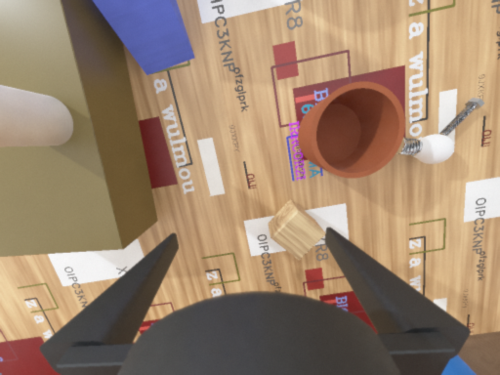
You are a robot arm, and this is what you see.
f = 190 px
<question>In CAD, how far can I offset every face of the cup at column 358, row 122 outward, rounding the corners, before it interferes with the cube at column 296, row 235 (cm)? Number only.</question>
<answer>3.7</answer>
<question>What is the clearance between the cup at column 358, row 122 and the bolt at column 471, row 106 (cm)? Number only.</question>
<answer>6.2</answer>
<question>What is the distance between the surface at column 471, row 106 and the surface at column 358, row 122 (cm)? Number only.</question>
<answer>8.8</answer>
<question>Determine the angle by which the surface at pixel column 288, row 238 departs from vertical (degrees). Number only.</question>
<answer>90</answer>
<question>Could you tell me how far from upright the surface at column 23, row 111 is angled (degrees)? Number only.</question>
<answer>0</answer>
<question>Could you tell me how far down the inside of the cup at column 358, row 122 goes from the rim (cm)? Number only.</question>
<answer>4.3</answer>
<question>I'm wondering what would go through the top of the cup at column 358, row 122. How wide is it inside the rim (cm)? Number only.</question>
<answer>5.3</answer>
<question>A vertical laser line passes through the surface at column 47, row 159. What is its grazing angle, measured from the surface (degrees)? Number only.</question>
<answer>90</answer>
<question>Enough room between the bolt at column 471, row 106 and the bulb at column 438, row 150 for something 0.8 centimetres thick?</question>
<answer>No.</answer>
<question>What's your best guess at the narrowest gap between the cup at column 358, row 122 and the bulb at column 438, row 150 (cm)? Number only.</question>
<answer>2.3</answer>
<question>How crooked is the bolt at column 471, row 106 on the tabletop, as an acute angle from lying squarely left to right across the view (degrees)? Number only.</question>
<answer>51</answer>
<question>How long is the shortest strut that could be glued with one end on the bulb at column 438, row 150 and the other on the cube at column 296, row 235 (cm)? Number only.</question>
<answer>8.7</answer>
